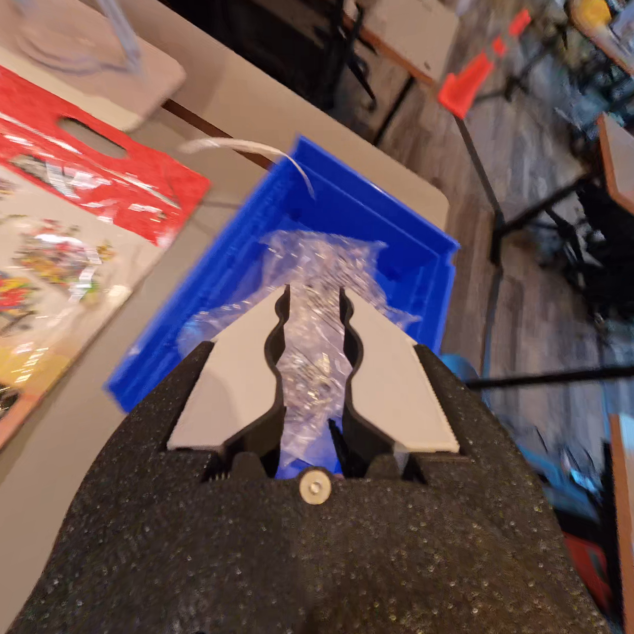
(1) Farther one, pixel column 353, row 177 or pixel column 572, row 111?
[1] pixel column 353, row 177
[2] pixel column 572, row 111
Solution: 2
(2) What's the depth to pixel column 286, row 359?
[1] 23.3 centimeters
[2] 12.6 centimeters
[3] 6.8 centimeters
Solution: 1
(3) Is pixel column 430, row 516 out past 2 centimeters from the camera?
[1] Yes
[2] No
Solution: 1
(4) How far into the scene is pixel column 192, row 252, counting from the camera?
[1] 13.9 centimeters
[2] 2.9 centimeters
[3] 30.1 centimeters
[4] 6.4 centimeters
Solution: 3
